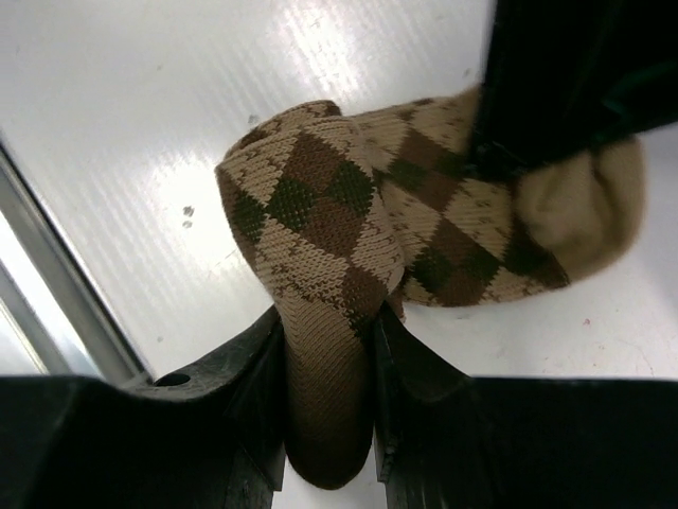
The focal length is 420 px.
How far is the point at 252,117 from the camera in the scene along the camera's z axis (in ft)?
0.517

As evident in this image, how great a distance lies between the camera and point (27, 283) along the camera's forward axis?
157 millimetres

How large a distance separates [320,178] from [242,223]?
0.025 metres

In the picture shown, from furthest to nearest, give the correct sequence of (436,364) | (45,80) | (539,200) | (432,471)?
(45,80) → (539,200) → (436,364) → (432,471)

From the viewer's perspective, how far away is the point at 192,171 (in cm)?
15.8

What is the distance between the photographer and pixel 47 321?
0.158 m

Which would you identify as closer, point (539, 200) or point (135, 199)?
point (539, 200)

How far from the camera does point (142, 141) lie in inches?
6.20

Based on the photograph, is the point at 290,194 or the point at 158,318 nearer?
the point at 290,194

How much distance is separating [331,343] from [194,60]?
0.395ft

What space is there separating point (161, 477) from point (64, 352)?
14.1 centimetres

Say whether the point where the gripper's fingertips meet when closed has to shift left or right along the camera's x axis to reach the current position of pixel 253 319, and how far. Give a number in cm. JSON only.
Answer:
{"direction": "left", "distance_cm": 3.1}

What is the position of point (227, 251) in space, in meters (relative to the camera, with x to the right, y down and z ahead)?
(-0.046, 0.000, 0.160)

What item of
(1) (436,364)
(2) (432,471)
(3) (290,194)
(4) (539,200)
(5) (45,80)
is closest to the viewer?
(2) (432,471)

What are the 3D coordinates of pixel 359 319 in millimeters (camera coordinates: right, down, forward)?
(3, 18, 110)

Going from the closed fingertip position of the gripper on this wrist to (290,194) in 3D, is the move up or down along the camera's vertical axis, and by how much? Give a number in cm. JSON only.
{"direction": "up", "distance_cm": 3.4}

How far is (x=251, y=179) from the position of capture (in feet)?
0.372

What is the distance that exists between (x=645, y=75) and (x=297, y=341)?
0.106 metres

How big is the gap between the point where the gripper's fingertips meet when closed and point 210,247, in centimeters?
5.2

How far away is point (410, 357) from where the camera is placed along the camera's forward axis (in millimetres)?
89

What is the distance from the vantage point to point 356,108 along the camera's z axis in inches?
6.22

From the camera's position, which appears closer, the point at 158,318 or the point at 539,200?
the point at 539,200

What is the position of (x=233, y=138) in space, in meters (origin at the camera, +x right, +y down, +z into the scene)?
(-0.043, -0.043, 0.158)

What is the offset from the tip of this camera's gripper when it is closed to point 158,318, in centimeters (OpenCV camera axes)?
(-6.8, 0.7, 1.1)

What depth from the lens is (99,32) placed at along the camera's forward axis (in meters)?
0.155

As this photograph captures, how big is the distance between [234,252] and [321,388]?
7.3 cm

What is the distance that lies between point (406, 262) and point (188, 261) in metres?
0.083
